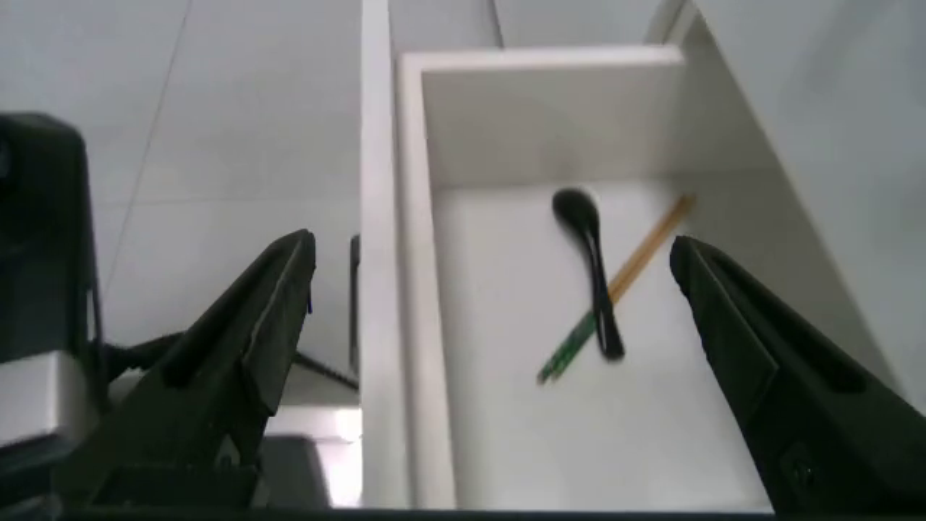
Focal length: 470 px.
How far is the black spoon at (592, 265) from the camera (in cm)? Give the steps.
Real size ≈ 15.0 cm
Edge pixels: (567, 189), (623, 353)
Size in the image = √((623 − 567)² + (353 − 189)²) = 173 px
Depth = focal length × real size / size in the image = 470 × 15.0 / 173 = 40.8 cm
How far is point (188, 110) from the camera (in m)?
0.86
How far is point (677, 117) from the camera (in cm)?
37.8
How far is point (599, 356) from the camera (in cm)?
37.4
